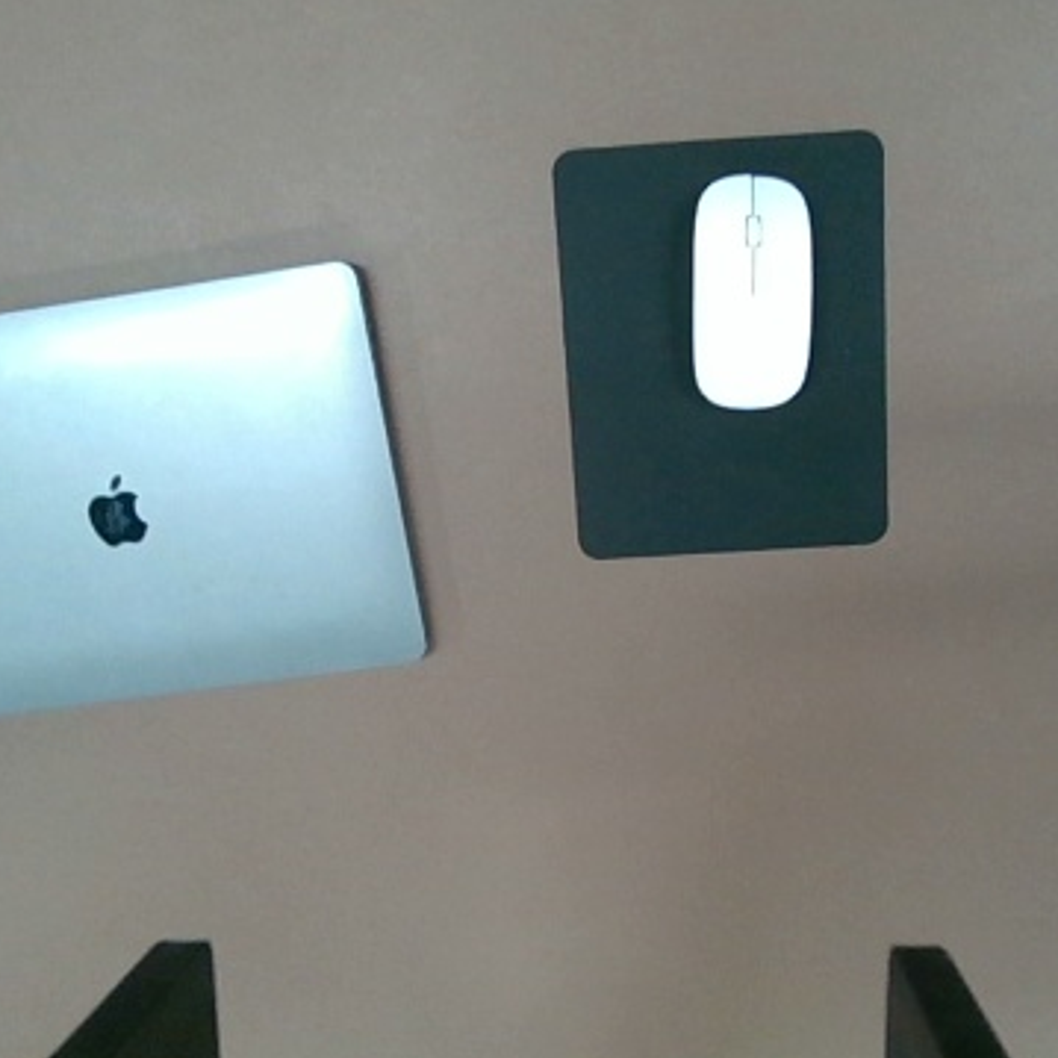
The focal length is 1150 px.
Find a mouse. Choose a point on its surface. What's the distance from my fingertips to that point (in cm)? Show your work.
Where the fingertips would meet: pixel (550, 1004), depth ≈ 16.4 cm
Mouse: pixel (752, 219), depth ≈ 55.3 cm
Forward = object depth − fingertip depth = 55.3 − 16.4 = 38.9 cm
Right of the fingertips ≈ 7.4 cm
Down from the fingertips ≈ -23.3 cm
Distance = √(forward² + right² + down²) = √(38.9² + 7.4² + (-23.3)²) = 45.9 cm
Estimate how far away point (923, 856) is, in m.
0.654
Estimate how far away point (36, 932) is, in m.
0.674
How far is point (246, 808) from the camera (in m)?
0.654
